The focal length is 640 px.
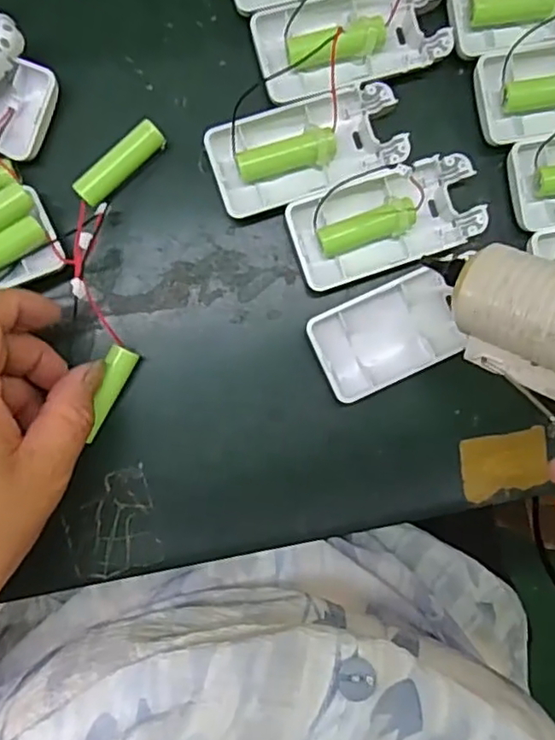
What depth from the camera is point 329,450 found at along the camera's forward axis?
32.6 centimetres

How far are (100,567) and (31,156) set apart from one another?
204 millimetres

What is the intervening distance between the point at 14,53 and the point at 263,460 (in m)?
0.225

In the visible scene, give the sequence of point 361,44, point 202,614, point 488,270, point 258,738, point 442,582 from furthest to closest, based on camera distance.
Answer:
point 442,582
point 361,44
point 202,614
point 488,270
point 258,738

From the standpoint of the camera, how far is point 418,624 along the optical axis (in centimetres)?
33.5

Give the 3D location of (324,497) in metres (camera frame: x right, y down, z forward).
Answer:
(0.024, 0.065, 0.325)

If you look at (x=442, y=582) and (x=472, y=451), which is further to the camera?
(x=442, y=582)

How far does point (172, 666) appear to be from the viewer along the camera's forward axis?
0.681ft

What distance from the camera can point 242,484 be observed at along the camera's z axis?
0.323 m

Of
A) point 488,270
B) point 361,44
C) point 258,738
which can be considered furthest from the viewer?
point 361,44

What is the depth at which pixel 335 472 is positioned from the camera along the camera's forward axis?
32.5 cm

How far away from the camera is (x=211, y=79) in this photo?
0.319m

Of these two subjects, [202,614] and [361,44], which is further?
[361,44]

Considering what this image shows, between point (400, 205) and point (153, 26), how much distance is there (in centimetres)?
15.3

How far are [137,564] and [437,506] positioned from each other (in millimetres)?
155

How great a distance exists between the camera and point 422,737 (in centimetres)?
20.9

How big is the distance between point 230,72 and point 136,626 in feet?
0.858

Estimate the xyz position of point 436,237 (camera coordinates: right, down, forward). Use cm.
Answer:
(8.1, -6.7, 31.8)

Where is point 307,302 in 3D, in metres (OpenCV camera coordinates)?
(0.016, -0.035, 0.323)

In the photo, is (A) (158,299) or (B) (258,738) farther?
(A) (158,299)

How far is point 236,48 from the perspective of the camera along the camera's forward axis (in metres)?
0.319

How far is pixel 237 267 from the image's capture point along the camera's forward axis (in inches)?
12.67

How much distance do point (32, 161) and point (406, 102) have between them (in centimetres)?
18.8
